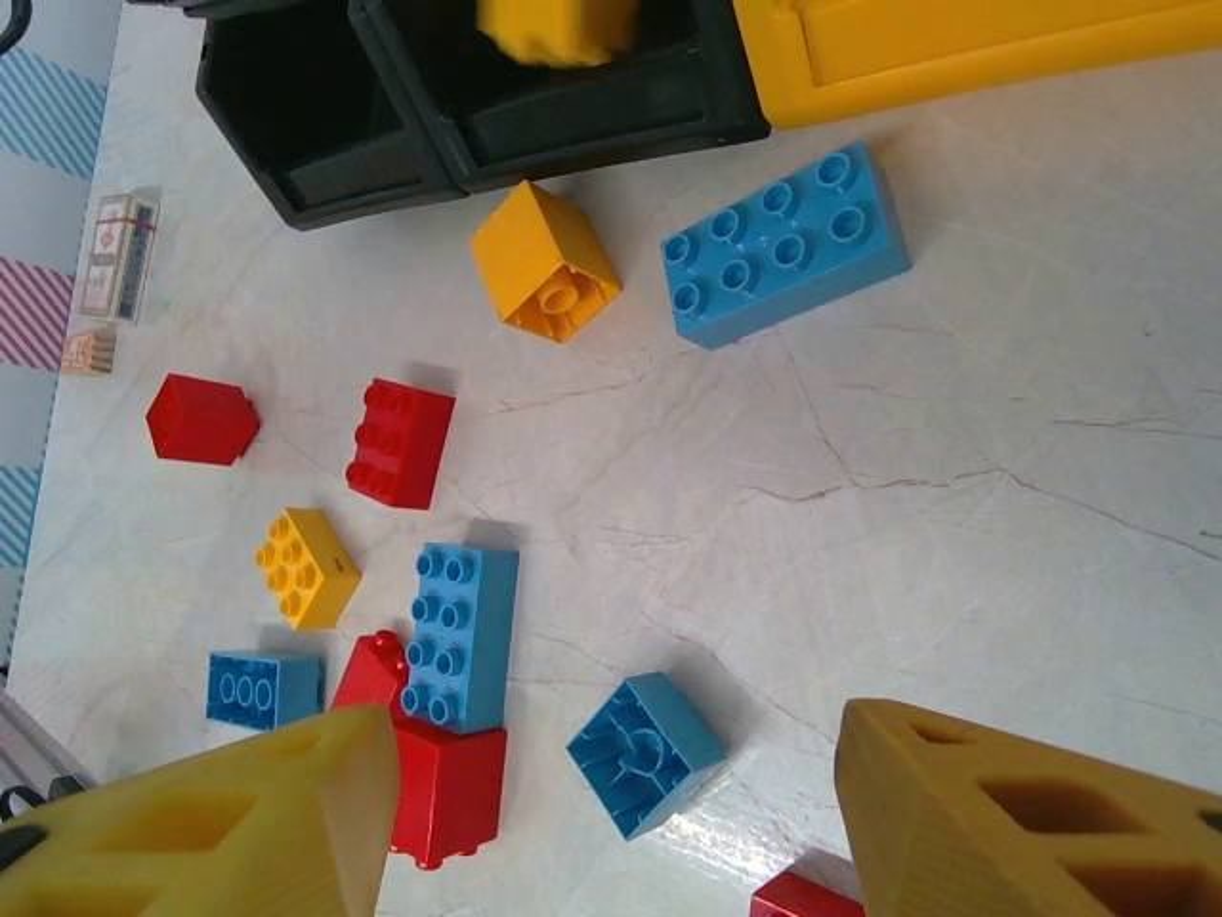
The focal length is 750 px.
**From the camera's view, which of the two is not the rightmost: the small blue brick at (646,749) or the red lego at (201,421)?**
the red lego

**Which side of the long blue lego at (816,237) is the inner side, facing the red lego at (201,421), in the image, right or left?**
left

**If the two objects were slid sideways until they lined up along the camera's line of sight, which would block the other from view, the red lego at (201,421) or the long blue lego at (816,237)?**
the long blue lego

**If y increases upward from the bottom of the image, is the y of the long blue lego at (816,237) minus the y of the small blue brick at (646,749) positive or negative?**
positive

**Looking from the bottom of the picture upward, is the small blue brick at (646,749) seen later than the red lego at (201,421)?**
no

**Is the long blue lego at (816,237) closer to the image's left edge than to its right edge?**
no

